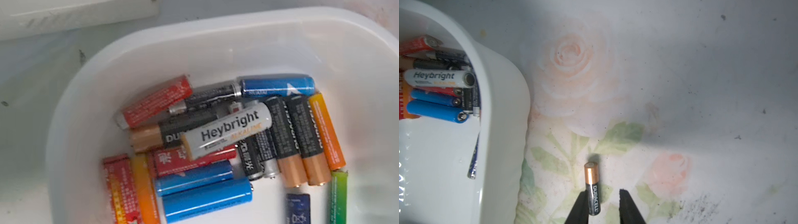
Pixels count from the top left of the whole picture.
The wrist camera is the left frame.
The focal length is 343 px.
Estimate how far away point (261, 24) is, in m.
0.145
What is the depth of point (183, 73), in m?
0.182
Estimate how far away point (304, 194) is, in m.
0.194
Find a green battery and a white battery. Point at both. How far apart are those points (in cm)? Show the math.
Green battery: at (336, 209), depth: about 19.7 cm
White battery: at (226, 127), depth: about 17.8 cm
Gap in the image plane: about 7.8 cm
Depth gap = 19.7 - 17.8 = 1.9 cm
Total distance = sqrt(gap in the image plane^2 + depth gap^2) = sqrt(7.8^2 + 1.9^2) = 8.0 cm
